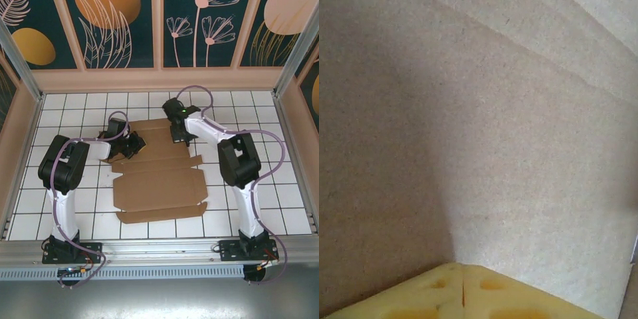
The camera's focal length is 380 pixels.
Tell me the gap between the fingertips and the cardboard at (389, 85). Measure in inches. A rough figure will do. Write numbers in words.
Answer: Two inches
